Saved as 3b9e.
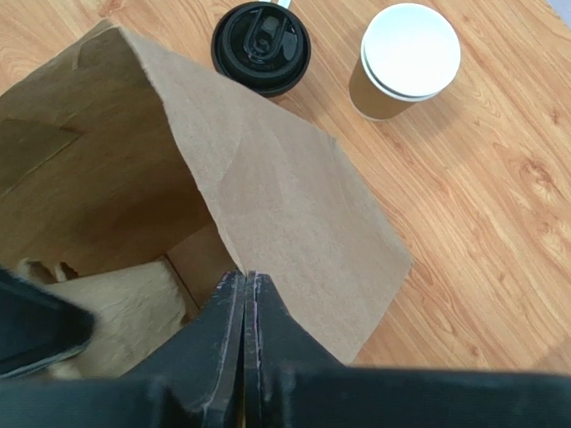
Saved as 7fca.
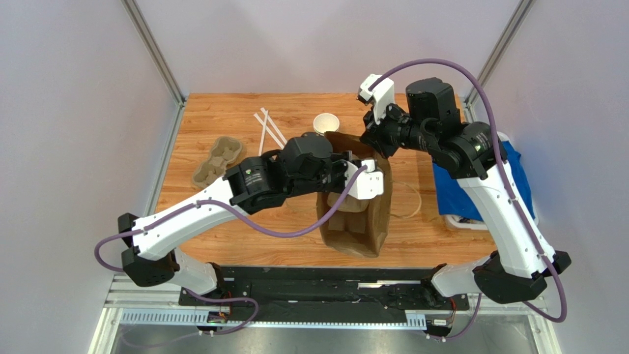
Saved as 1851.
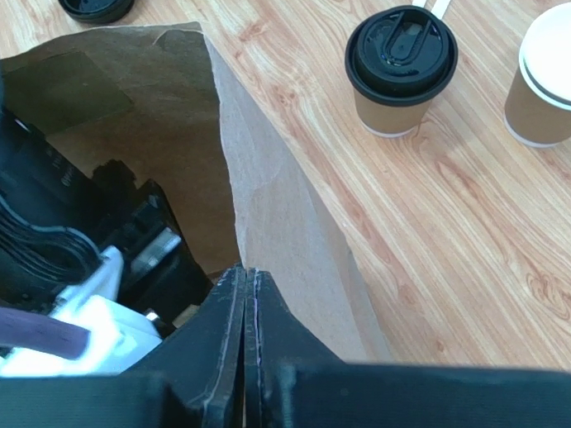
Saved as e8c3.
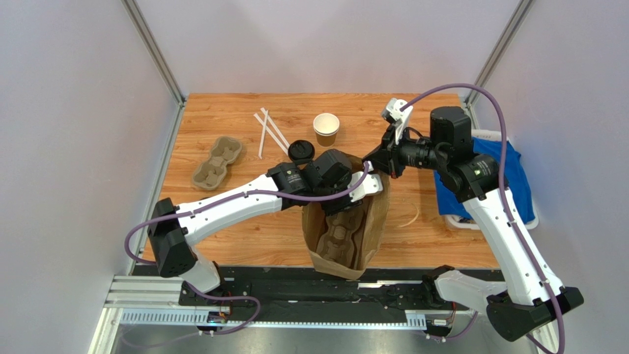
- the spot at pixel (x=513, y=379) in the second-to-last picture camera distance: 3.5cm
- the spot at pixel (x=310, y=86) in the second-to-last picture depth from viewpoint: 54.9cm
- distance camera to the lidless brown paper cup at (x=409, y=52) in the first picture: 48.9cm
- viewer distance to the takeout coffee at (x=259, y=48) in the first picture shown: 46.6cm
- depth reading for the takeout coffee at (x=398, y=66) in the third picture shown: 43.1cm
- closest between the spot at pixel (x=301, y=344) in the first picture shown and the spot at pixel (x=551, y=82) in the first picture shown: the spot at pixel (x=301, y=344) in the first picture shown
